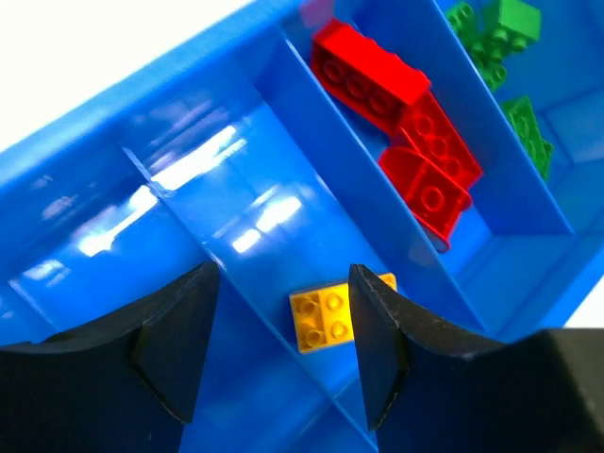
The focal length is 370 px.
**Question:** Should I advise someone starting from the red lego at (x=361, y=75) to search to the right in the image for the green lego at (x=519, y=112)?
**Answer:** Yes

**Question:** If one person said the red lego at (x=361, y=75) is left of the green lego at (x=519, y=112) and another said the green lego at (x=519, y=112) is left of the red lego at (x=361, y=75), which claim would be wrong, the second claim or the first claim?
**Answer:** The second claim

